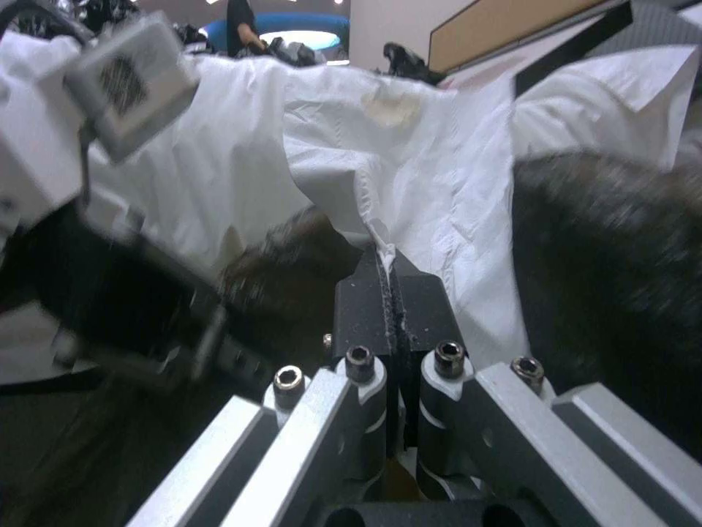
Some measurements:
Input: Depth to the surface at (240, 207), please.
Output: 389 mm
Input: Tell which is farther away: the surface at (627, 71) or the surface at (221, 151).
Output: the surface at (627, 71)
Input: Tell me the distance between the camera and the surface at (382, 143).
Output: 432 mm
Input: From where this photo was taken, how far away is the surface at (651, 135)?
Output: 510 mm
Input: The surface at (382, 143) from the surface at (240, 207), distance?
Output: 177 mm
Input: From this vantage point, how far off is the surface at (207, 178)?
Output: 369 mm
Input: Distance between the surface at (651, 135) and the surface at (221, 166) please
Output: 594 mm
